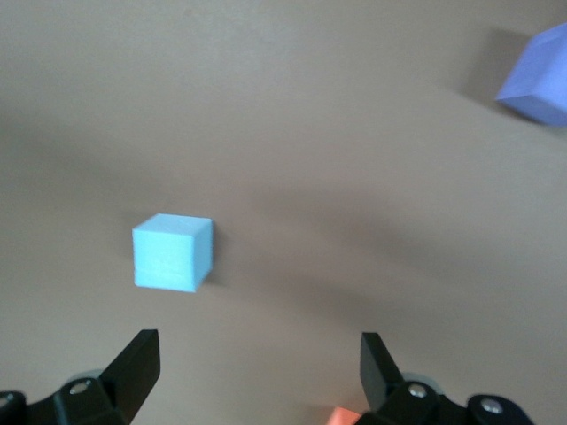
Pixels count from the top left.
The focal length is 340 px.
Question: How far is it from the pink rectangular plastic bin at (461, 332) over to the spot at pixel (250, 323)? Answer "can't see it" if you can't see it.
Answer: can't see it

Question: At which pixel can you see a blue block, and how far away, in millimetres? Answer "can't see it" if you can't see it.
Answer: (173, 252), 327 mm

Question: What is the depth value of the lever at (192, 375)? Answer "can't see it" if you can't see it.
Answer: can't see it

